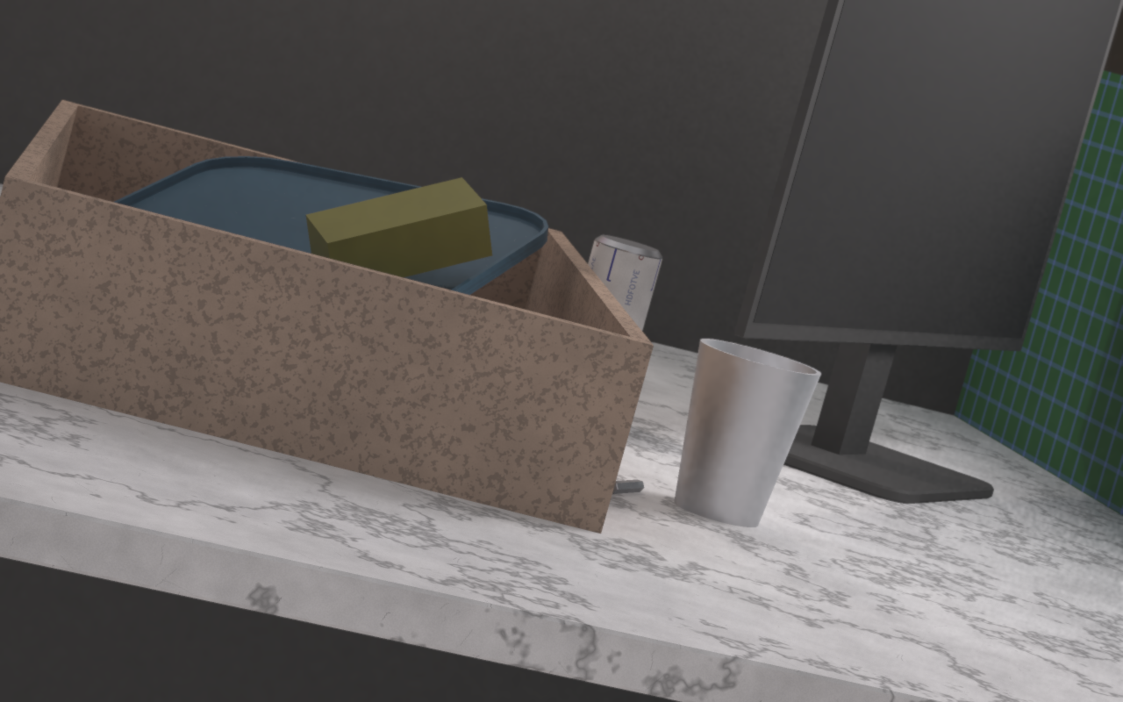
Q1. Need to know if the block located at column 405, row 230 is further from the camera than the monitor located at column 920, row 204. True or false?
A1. false

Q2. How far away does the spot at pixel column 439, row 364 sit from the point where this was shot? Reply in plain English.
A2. Seen from the camera, the spot at pixel column 439, row 364 lies at a depth of 1.98 m.

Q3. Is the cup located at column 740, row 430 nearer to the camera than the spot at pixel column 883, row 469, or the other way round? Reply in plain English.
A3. Of the two, the spot at pixel column 883, row 469 and the cup located at column 740, row 430, the one nearest the camera is the cup located at column 740, row 430.

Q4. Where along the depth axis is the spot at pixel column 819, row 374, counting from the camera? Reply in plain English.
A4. The spot at pixel column 819, row 374 appears at a camera distance of 2.18 m.

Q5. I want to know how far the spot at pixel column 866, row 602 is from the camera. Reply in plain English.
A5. From where the picture was taken, the spot at pixel column 866, row 602 is about 2.02 m away.

